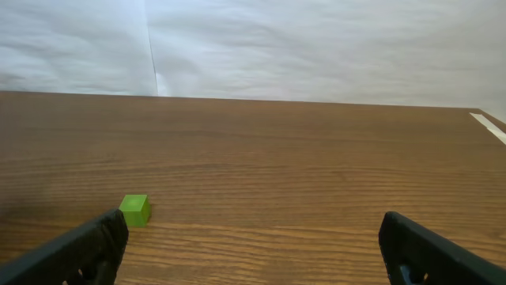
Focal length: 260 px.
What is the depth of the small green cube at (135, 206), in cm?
30.2
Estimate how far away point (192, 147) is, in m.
0.45
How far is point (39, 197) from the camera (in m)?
0.34
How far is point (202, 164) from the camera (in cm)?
41.3
